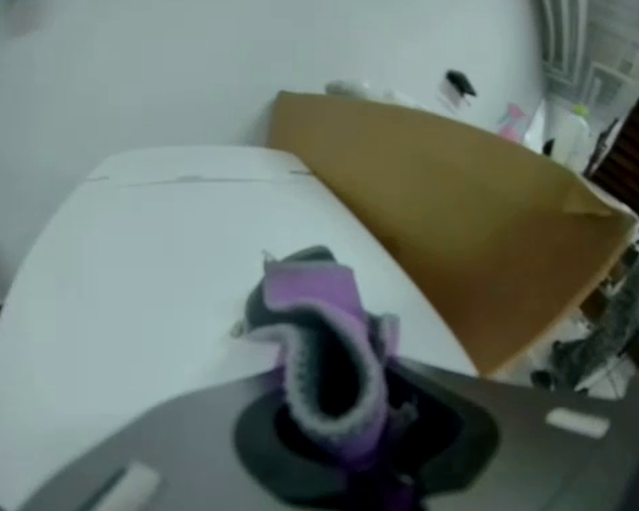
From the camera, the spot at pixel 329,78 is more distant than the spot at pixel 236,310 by 17.1 inches.
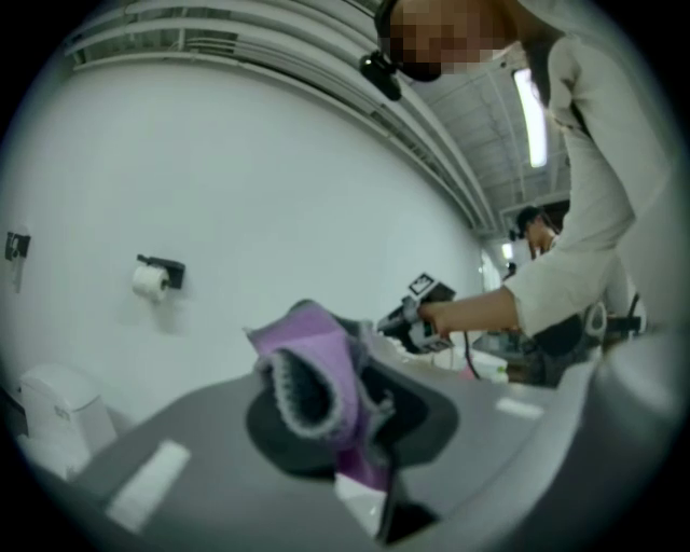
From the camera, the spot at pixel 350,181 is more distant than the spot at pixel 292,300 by 10.5 inches.
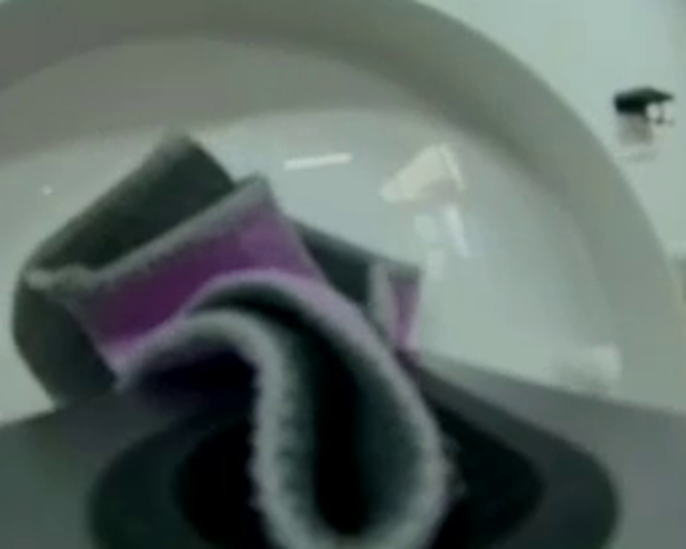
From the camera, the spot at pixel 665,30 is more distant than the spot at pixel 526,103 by 42.7 inches.
